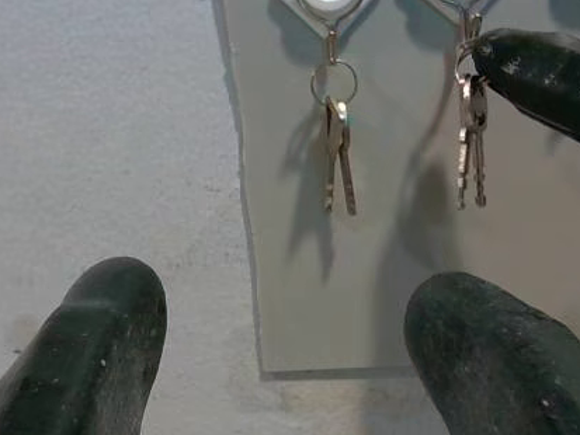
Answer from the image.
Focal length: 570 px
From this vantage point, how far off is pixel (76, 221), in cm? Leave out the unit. 29.5
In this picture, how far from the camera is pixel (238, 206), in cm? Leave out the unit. 29.0
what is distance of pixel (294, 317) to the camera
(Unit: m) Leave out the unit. 0.304
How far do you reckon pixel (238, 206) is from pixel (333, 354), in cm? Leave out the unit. 9.6
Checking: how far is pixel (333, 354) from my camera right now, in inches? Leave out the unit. 12.2
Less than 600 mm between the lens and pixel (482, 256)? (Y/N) Y
